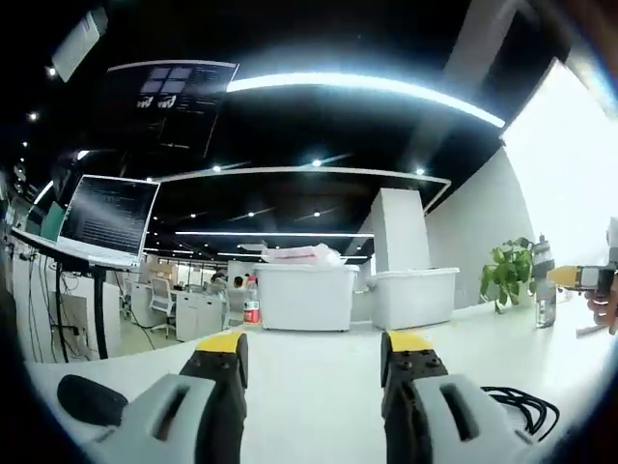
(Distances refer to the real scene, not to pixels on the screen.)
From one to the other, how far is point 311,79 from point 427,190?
10.125 ft

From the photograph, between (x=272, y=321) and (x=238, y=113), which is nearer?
(x=272, y=321)

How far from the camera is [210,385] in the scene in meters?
0.050

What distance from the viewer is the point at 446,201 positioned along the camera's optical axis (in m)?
3.350

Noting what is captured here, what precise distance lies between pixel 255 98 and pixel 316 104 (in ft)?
2.356

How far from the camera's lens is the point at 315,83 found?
1327 millimetres

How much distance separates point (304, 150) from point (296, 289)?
2453mm

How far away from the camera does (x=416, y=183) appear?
3.267 metres

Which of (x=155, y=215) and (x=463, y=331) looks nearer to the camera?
(x=463, y=331)

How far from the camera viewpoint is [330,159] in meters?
2.895

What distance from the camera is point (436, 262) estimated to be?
3621 mm

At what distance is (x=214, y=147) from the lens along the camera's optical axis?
2.603m

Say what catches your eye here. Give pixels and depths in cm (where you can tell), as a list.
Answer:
- tabletop [309, 382]: 27.0 cm
- cable [521, 408]
- laptop [106, 217]

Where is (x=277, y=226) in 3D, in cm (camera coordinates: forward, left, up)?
(509.3, 96.4, 22.4)

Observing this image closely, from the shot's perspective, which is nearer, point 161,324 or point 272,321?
point 272,321

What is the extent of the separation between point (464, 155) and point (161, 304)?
5.076 metres

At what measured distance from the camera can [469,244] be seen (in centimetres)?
261.4

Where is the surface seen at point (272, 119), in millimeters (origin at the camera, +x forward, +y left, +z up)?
(2215, 538, 1453)
